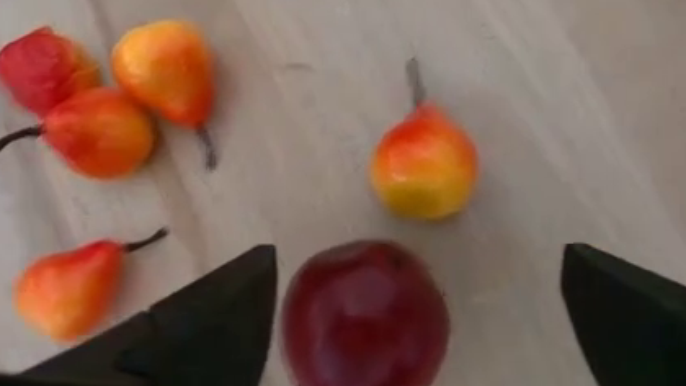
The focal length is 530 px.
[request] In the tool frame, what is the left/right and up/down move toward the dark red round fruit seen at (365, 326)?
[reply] 1.1 centimeters to the left and 2.6 centimeters down
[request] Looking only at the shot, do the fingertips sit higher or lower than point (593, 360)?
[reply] higher
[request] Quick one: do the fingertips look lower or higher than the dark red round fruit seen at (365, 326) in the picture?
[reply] higher
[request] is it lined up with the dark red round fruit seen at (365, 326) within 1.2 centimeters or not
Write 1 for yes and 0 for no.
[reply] 0
